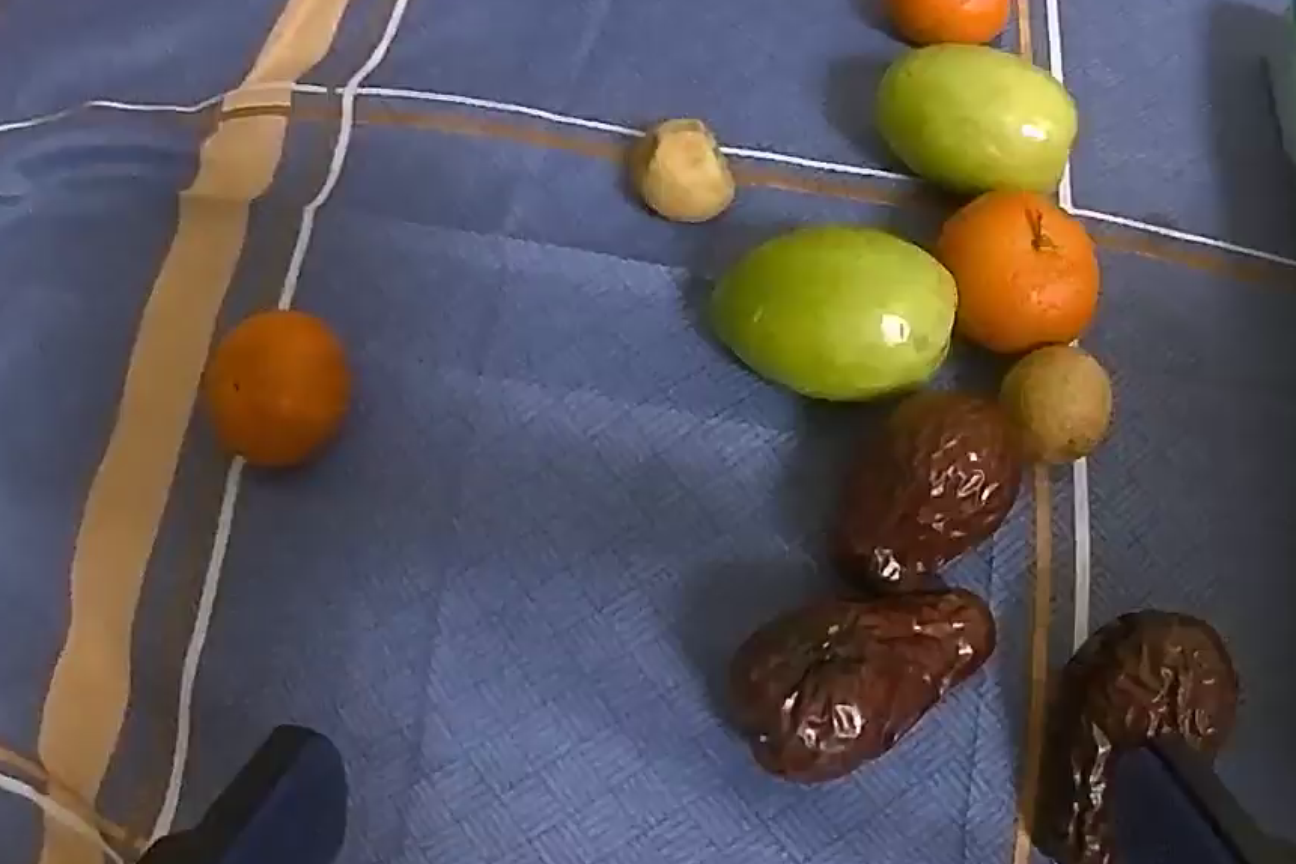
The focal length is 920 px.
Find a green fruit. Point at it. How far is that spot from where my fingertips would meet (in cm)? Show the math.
Where the fingertips would meet: pixel (718, 700), depth: about 13.1 cm
Green fruit: pixel (836, 309), depth: about 18.6 cm
Ahead = object depth - fingertip depth = 18.6 - 13.1 = 5.5 cm
Right of the fingertips: about 2.4 cm
Down from the fingertips: about -6.6 cm
Distance = sqrt(ahead^2 + right^2 + down^2) = sqrt(5.5^2 + 2.4^2 + (-6.6)^2) = 8.9 cm
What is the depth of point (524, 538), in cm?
20.1
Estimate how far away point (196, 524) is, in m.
0.202
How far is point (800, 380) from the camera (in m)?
0.194
